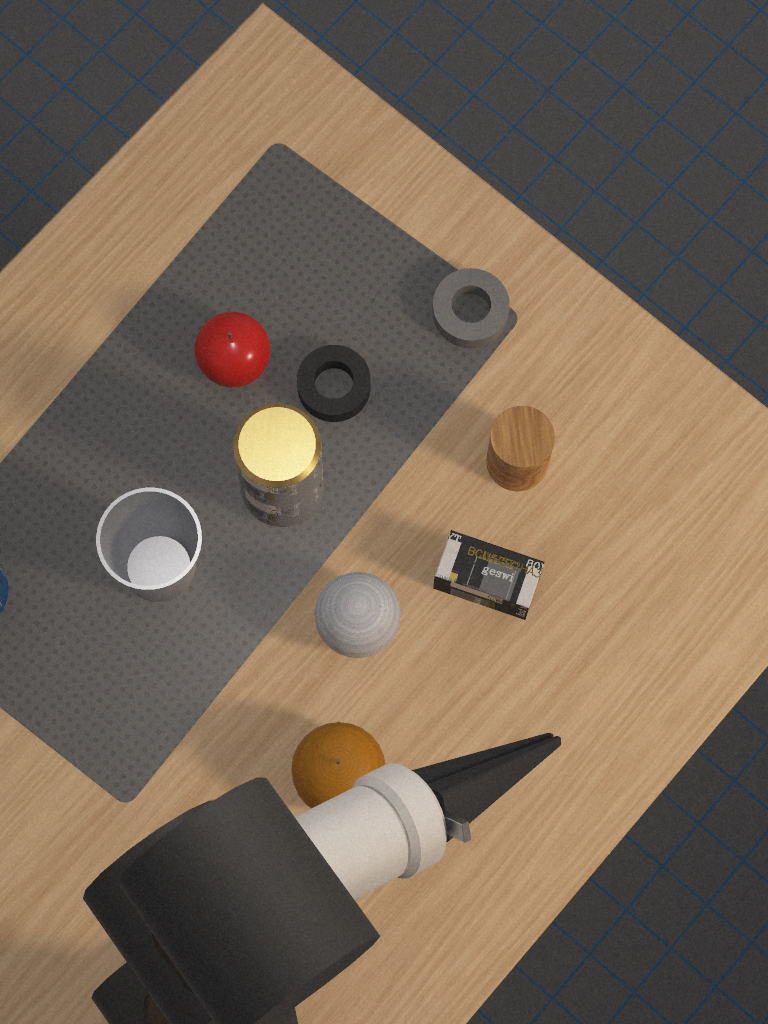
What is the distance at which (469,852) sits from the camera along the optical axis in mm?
1833

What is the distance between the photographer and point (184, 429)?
1.921 meters

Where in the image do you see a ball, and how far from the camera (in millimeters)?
(357,614), 1814 millimeters

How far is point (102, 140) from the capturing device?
264.8 cm

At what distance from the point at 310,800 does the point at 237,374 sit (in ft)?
1.127

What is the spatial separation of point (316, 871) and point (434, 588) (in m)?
0.621

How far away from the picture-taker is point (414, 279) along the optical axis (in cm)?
195.6

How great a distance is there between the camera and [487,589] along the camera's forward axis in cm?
184.3

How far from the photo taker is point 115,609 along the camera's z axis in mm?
1881

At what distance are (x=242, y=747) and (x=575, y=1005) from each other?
2.303 ft

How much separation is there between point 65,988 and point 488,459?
1.714ft

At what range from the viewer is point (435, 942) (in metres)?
1.815

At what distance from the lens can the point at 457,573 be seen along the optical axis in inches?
72.69

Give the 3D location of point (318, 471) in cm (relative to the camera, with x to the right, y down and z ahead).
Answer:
(-5.0, -3.1, 181.6)

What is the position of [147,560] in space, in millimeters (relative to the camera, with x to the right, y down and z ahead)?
(-187, 38, 1888)
